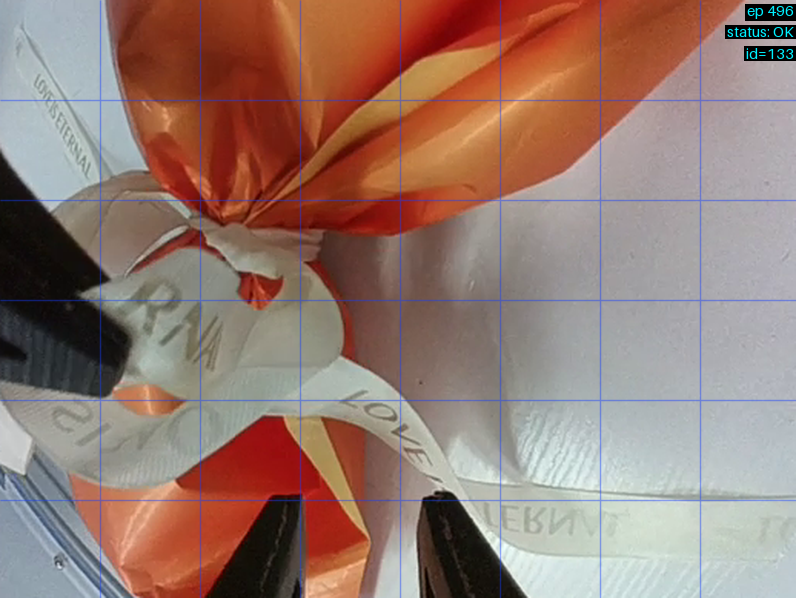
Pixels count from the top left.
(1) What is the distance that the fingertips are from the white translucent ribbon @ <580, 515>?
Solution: 9.5cm
